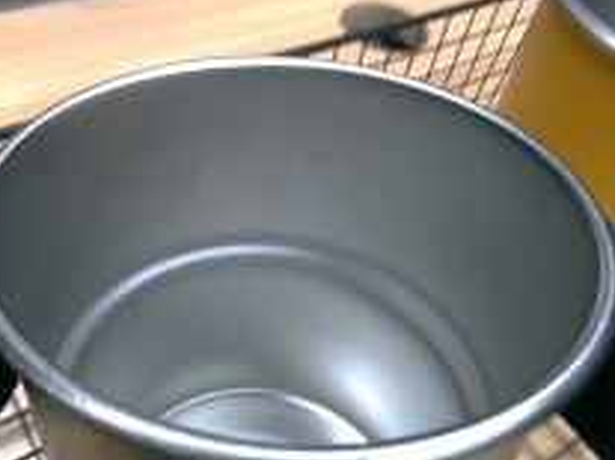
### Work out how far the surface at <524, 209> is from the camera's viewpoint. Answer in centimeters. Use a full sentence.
Seen from the camera, the surface at <524, 209> lies at a depth of 8.9 cm.

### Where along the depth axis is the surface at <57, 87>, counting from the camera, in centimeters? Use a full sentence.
Seen from the camera, the surface at <57, 87> lies at a depth of 27.8 cm.

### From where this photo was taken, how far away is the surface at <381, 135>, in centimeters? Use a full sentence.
The surface at <381, 135> lies at roughly 9.9 cm from the camera.

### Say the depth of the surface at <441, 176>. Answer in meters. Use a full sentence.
Along the camera's viewing axis, the surface at <441, 176> is 0.098 m out.

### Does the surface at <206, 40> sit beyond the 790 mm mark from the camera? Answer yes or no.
no

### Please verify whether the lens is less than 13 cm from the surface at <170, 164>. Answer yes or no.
yes

